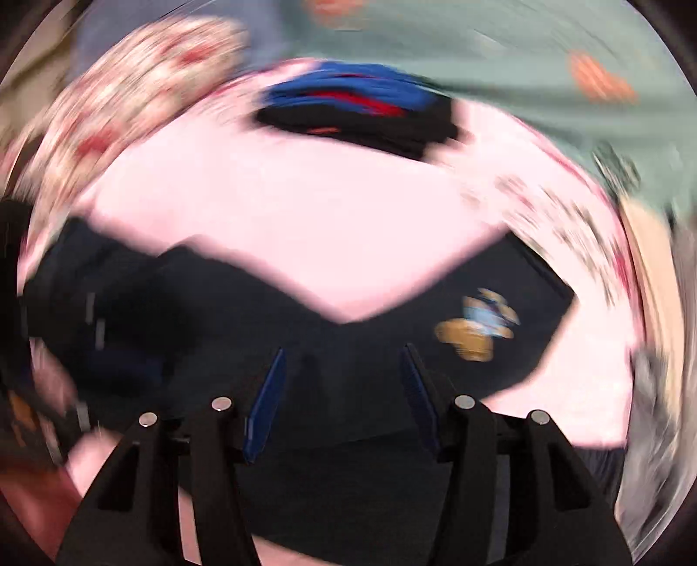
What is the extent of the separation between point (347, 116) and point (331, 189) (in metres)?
0.14

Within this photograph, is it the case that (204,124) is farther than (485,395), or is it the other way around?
(204,124)

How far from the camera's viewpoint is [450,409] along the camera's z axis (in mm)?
70

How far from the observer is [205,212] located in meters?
0.25

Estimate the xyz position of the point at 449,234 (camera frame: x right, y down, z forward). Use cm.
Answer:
(10.8, -5.1, 26.0)

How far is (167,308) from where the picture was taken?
156 millimetres

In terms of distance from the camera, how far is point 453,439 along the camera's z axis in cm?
6.0

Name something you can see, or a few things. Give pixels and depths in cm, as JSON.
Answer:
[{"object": "pants", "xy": [305, 348], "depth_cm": 16.1}, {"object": "embroidered emblem", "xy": [479, 331], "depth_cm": 19.4}, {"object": "sheet", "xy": [327, 218], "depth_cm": 25.6}, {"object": "folded clothes", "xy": [357, 109], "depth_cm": 32.3}]

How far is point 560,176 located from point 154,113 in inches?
30.77

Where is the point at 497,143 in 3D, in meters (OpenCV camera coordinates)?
(0.269, -0.248, 0.371)

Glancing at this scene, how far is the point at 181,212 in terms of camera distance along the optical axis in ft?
0.81

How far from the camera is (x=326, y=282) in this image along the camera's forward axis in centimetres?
21.7

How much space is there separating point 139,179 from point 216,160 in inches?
5.02

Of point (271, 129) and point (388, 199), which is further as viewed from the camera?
point (271, 129)

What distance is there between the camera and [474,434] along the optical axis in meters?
0.06

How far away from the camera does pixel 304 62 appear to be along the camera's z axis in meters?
0.46

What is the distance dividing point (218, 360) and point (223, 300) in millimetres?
50

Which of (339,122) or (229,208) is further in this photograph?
(339,122)
